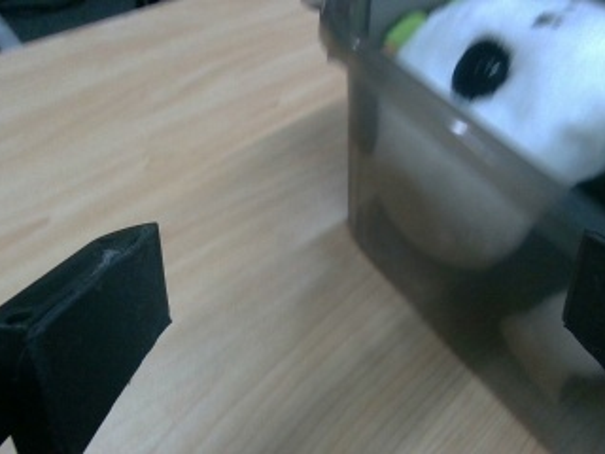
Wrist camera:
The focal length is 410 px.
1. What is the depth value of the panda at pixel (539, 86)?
Its depth is about 142 millimetres.
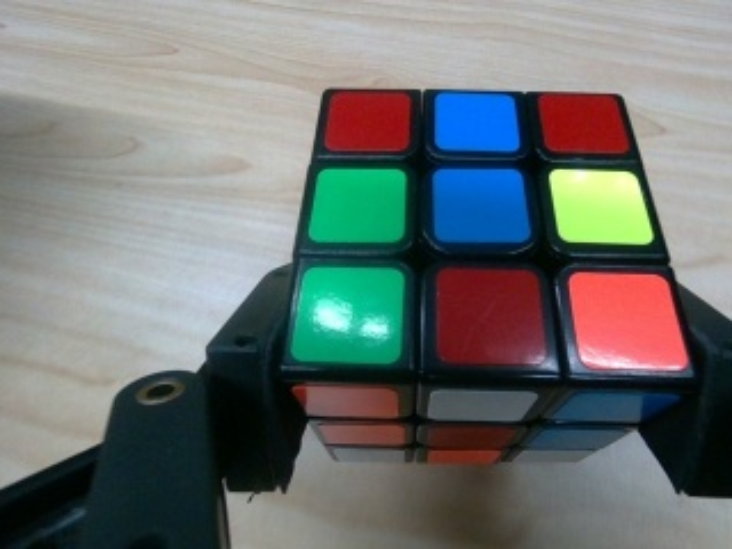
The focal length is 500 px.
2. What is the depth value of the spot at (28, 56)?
Its depth is about 259 millimetres.
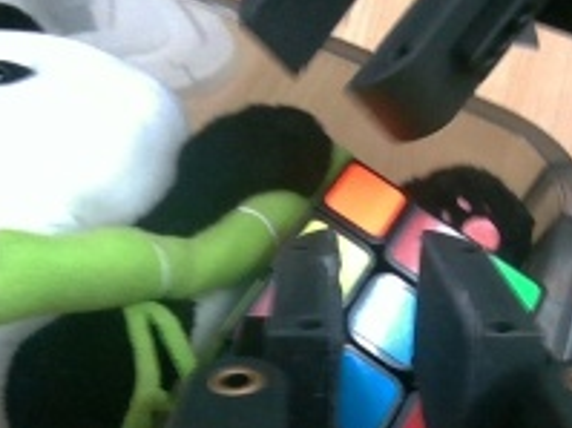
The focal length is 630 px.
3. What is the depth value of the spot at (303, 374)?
Its depth is about 78 millimetres.
